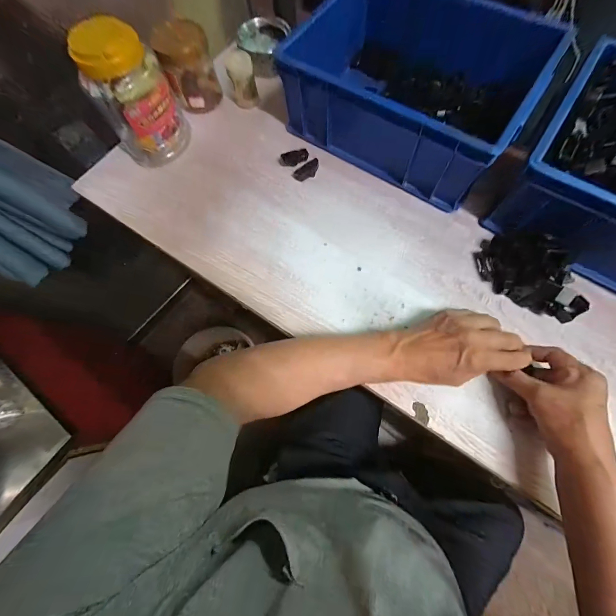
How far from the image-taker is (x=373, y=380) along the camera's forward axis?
13.63 inches

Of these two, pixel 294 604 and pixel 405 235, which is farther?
pixel 405 235

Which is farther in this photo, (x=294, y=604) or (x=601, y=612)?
(x=601, y=612)

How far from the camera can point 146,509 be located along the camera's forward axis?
20.8 cm

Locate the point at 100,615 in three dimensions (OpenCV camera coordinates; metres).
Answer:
(-0.106, 0.157, 0.159)

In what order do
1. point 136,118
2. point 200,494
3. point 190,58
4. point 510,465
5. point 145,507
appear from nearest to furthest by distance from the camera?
1. point 145,507
2. point 200,494
3. point 510,465
4. point 136,118
5. point 190,58

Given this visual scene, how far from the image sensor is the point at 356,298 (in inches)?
16.54

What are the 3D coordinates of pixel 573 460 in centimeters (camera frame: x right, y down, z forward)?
(25.7, 14.5, 28.3)

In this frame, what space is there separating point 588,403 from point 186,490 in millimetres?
385

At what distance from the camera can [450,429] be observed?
0.36 metres

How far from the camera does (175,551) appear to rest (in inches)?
8.08

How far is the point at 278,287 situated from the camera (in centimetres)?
43.0

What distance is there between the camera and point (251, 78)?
49.5 centimetres

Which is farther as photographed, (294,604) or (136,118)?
(136,118)

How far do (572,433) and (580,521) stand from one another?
3.12 inches

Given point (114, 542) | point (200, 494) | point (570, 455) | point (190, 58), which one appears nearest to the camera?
point (114, 542)

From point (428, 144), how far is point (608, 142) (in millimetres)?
224

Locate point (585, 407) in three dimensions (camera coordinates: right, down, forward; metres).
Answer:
(0.280, 0.098, 0.291)

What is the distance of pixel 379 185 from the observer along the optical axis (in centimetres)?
46.7

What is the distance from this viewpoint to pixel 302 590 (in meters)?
0.22

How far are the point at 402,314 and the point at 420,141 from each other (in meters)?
0.23

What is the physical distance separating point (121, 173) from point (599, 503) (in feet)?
2.47

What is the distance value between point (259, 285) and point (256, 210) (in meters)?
0.14
